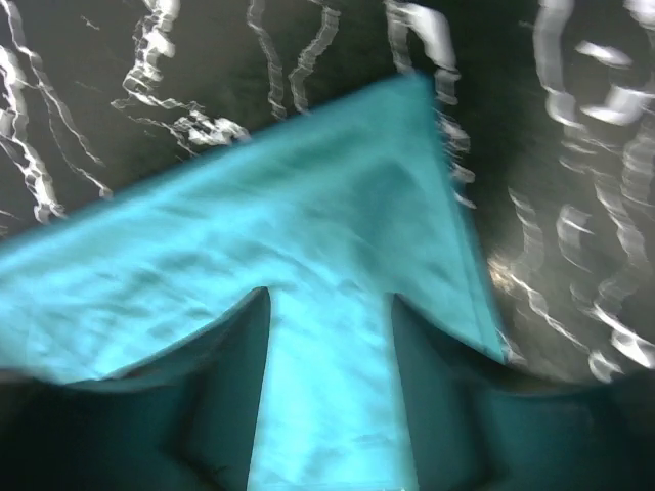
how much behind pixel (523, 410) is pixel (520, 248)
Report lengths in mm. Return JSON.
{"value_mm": 139}

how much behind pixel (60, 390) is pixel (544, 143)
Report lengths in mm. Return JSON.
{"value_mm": 125}

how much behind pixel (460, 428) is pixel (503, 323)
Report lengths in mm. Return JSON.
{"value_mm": 132}

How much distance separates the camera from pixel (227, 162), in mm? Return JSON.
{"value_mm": 206}

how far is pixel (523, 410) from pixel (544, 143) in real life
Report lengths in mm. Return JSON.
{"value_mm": 151}

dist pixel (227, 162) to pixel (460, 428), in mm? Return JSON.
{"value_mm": 175}

